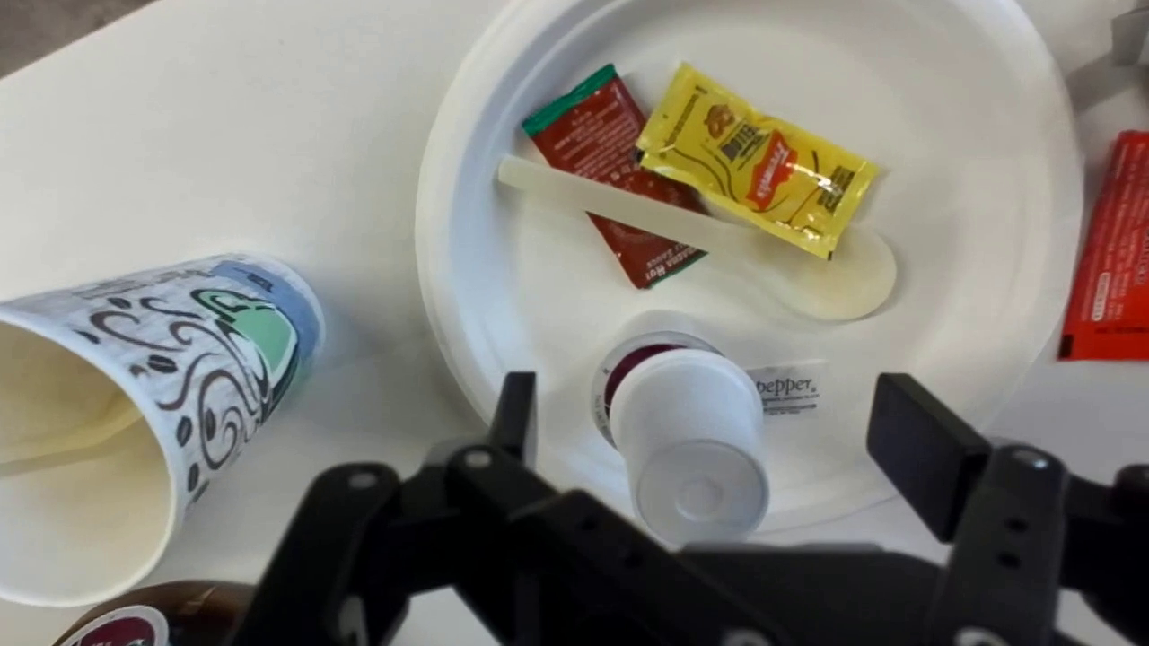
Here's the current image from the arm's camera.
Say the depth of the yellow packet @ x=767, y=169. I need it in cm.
Somewhere near 22.8 centimetres.
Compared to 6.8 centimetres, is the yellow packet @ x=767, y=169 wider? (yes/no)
No.
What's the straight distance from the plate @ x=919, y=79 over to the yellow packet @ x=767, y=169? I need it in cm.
About 5.6 centimetres, straight-line.
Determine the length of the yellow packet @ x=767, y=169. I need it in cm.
around 7.8 centimetres
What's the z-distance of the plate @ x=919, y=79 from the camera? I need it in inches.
Somewhere near 8.6 inches.
